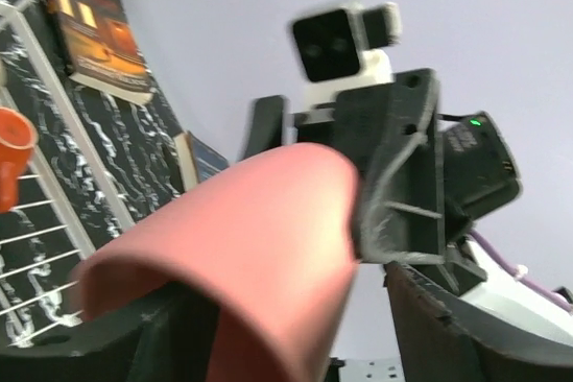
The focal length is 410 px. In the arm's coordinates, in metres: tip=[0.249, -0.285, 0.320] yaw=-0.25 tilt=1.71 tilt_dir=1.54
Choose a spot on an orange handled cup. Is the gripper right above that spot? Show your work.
Orange handled cup: pixel (7, 136)
Where the gripper would land: (306, 270)
Offset right in the image ≈ -0.101 m
Offset up in the image ≈ 0.174 m
Image right, in the arm's axes = (cos(yaw), sin(yaw)) = (cos(-0.25), sin(-0.25)) = (0.969, -0.247)
Image up, in the arm's axes = (-sin(yaw), cos(yaw)) = (0.247, 0.969)
Move = offset right · image right + offset up · image up = -0.101 · (0.969, -0.247) + 0.174 · (0.247, 0.969) = (-0.055, 0.194) m
Target = tip + move = (0.249, -0.285) + (-0.055, 0.194) = (0.194, -0.091) m
Length of the move = √((-0.055)² + 0.194²) = 0.202 m
Lined up (within 0.02 m)? 0.202 ≥ 0.02, so no
